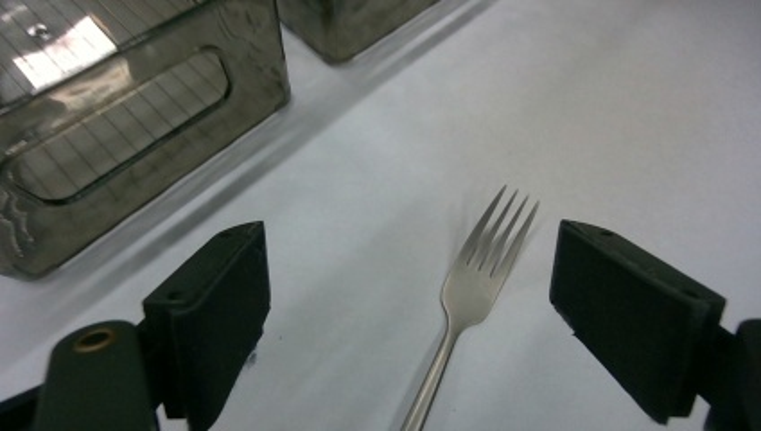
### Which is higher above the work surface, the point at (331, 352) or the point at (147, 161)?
It's the point at (147, 161).

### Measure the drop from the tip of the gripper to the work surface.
The drop is 2.6in.

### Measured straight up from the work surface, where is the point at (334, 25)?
It's 1.2in up.

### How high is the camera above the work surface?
The camera is at 6.8in.

